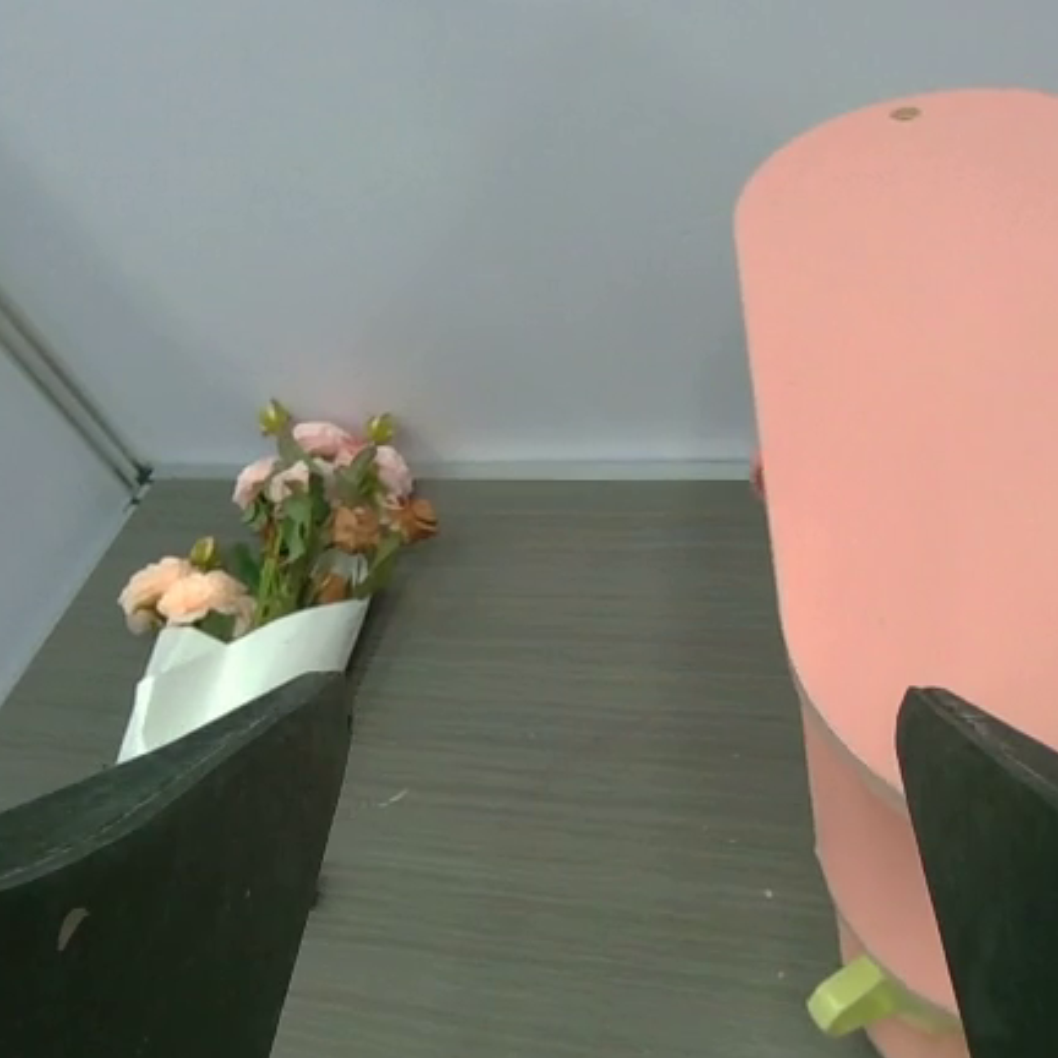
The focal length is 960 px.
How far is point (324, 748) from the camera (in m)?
0.138
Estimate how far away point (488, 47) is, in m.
0.622
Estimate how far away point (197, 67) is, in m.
0.677
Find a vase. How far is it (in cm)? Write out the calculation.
Location: (199, 679)
Endpoints: (135, 699), (365, 602)
Size in pixels = √((365 − 135)² + (699 − 602)²) = 250 px
Physical size ≈ 18.1 cm
Distance from the camera = focal length × physical size / size in pixels = 960 × 18.1 / 250 = 69.5 cm
